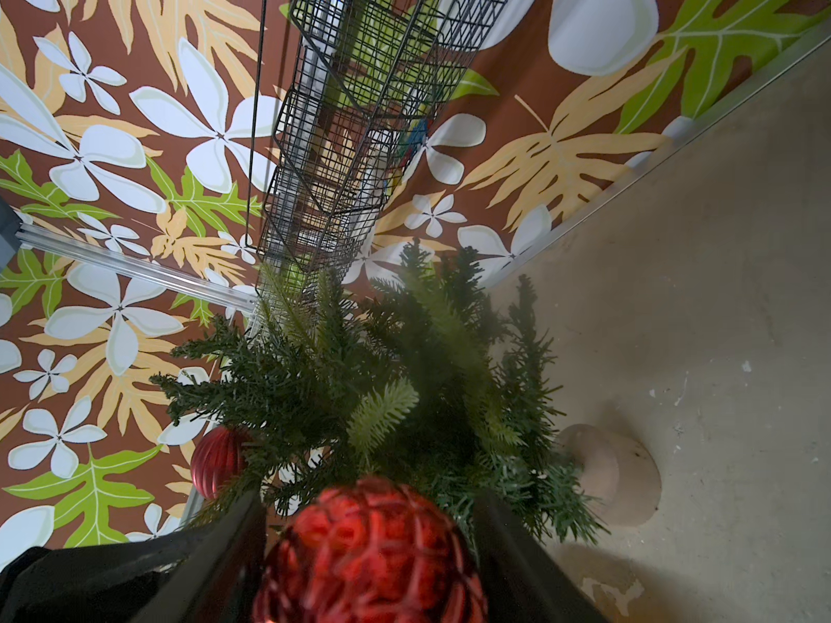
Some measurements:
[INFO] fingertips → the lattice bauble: 0.025 m
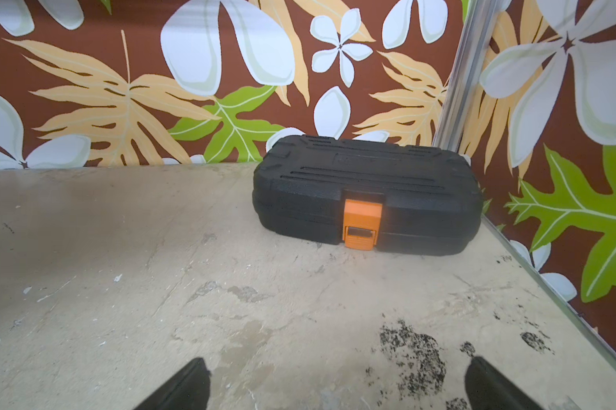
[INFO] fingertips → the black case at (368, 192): 0.182 m
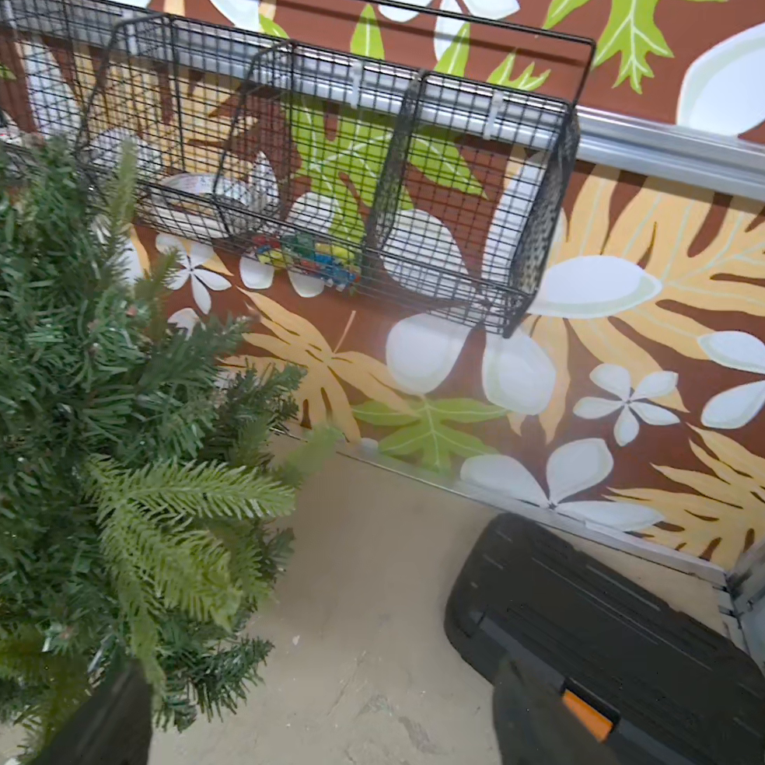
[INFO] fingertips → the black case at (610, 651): 0.447 m
